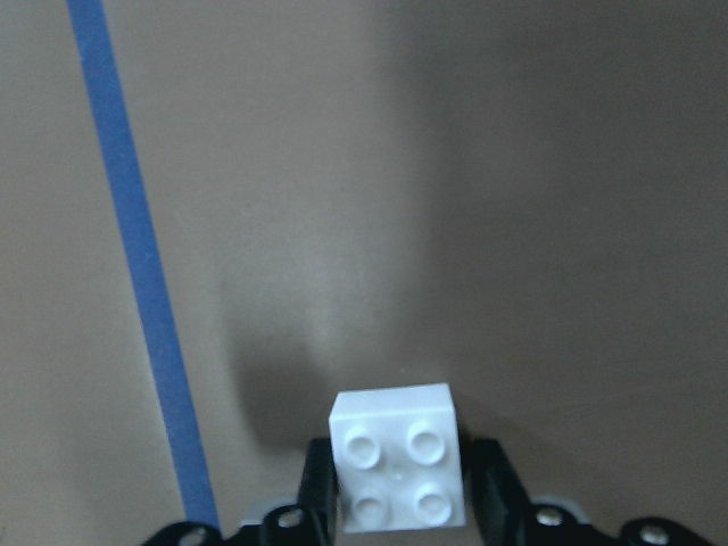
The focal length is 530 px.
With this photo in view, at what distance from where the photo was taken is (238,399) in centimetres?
15.8

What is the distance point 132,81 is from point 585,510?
180mm

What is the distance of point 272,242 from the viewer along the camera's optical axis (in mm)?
151

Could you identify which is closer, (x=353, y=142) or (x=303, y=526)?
(x=303, y=526)

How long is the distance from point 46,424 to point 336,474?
95 millimetres

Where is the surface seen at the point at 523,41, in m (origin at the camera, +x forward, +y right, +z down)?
(0.140, 0.042, -0.062)

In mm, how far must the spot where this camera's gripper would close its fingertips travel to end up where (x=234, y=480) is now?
53

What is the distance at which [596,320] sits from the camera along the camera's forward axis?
0.483 feet

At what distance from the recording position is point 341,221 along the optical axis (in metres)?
0.149

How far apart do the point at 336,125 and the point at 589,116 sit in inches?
2.69

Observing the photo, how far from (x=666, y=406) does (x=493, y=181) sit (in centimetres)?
8.0

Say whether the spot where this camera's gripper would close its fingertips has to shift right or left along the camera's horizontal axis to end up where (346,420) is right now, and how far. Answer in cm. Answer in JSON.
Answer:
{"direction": "left", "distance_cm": 1.8}

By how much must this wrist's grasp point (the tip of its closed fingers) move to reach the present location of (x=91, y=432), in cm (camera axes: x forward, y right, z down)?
(0.3, -9.8, -0.9)

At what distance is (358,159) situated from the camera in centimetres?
14.7

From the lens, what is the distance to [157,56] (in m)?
0.147

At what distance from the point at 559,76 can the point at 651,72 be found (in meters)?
0.024

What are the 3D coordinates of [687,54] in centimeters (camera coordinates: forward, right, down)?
(13.7, 8.4, -5.8)

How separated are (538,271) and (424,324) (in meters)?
0.035

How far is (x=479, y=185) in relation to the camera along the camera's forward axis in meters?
0.145

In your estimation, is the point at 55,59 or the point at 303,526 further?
the point at 55,59

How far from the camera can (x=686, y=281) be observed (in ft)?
0.473

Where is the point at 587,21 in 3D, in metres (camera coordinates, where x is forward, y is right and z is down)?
(0.138, 0.058, -0.067)

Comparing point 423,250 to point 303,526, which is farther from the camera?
point 423,250

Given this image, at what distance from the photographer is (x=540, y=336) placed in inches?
5.87
